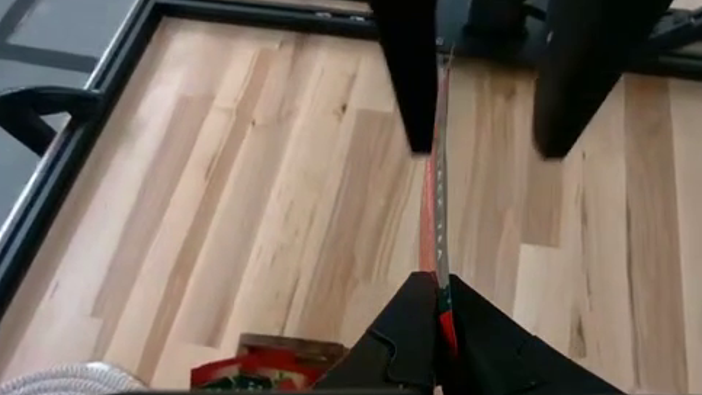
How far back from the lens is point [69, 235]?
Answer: 43.7 cm.
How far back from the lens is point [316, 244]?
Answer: 40.5 cm.
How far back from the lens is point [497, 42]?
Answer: 46.1 cm.
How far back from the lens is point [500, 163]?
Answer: 42.1 cm.
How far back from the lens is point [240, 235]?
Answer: 41.8 cm.
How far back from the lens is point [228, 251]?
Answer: 41.2 cm.
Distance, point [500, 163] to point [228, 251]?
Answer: 25.2 cm.
